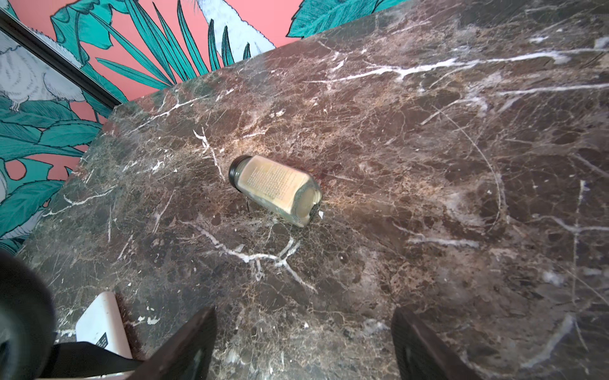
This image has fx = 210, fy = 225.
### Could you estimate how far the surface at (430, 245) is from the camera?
It's about 17.2 centimeters away.

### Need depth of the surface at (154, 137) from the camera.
Close to 46.5 centimeters.

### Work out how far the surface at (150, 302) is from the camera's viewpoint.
It's roughly 26.8 centimeters from the lens.

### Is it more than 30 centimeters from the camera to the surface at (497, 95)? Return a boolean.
false

